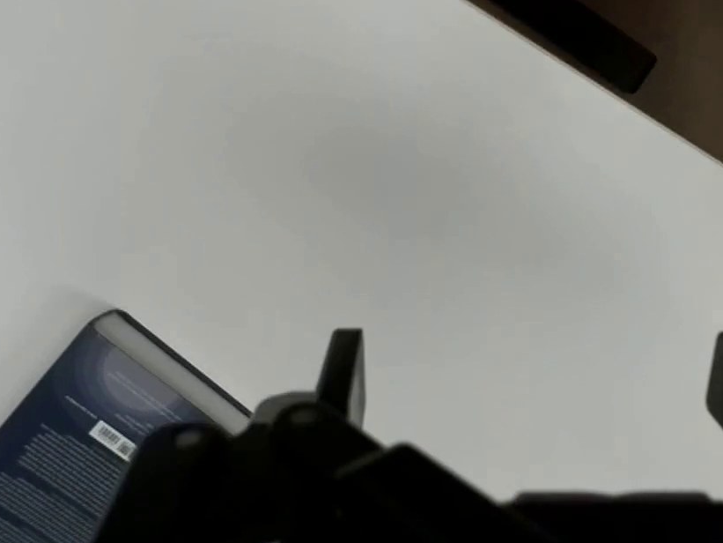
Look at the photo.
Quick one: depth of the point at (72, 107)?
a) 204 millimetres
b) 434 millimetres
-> b)
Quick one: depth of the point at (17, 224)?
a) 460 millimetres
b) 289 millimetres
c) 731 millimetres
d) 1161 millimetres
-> a)
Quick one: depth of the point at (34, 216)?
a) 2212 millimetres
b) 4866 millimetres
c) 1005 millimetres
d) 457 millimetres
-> d)
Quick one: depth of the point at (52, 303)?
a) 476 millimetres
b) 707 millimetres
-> a)
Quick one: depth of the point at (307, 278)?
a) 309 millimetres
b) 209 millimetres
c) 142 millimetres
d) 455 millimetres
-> d)
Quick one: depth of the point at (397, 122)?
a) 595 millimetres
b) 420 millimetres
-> b)
